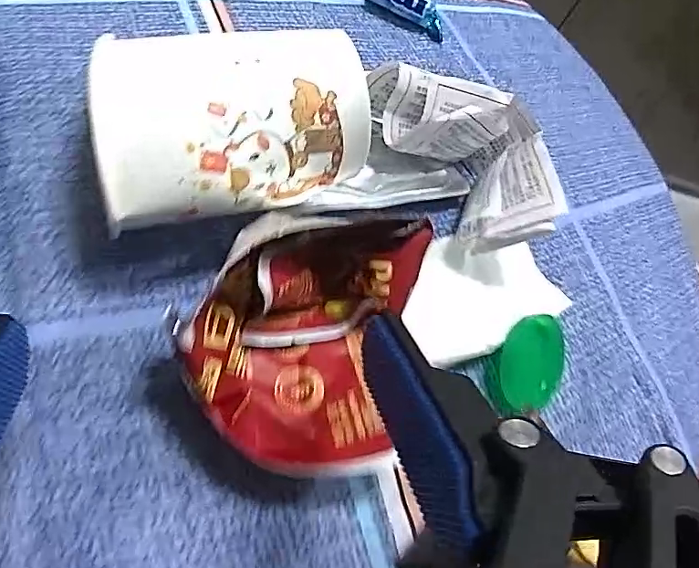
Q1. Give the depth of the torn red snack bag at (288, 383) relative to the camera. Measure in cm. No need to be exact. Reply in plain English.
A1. The camera sees the torn red snack bag at (288, 383) at a depth of 16cm.

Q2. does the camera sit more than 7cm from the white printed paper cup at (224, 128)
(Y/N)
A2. Y

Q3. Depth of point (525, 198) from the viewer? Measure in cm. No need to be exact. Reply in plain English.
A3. The z-distance from the camera to point (525, 198) is 20cm.

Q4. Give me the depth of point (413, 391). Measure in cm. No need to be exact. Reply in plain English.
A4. The z-distance from the camera to point (413, 391) is 10cm.

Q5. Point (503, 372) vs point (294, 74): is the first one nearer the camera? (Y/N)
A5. N

